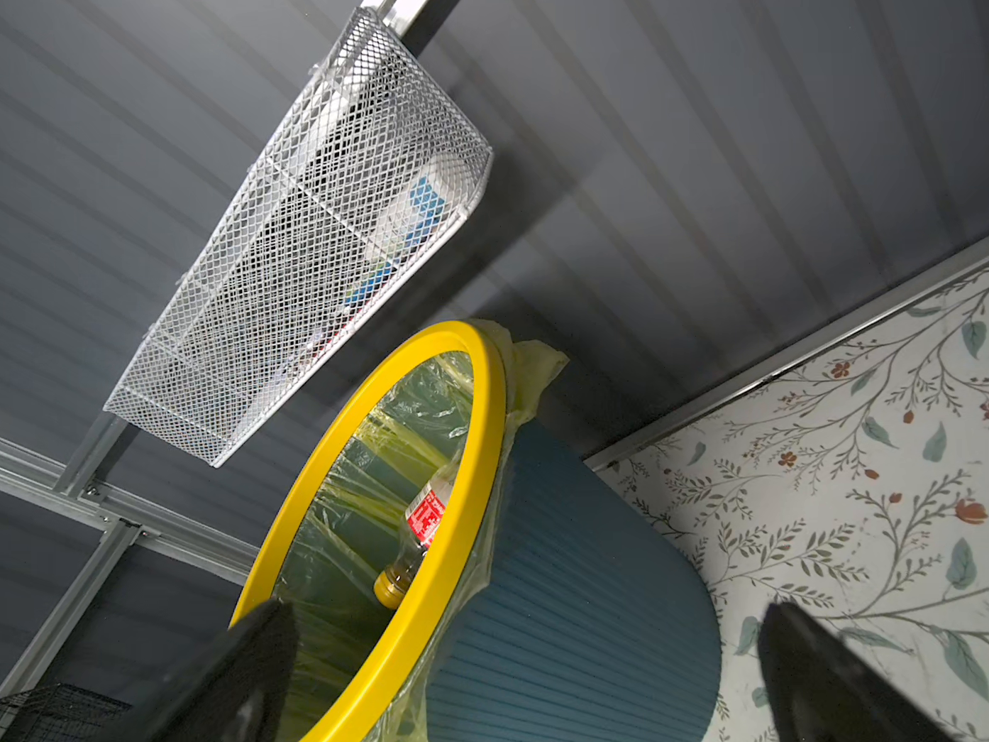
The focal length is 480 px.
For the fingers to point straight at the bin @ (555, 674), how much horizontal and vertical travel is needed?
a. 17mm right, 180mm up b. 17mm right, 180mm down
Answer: b.
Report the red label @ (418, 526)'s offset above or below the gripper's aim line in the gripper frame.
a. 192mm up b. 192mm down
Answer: b.
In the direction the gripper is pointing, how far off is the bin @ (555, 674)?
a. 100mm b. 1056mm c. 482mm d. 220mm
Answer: a.
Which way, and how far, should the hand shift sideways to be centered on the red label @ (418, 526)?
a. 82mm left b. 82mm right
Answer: a.
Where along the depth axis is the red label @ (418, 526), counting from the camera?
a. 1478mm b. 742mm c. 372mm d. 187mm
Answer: c.
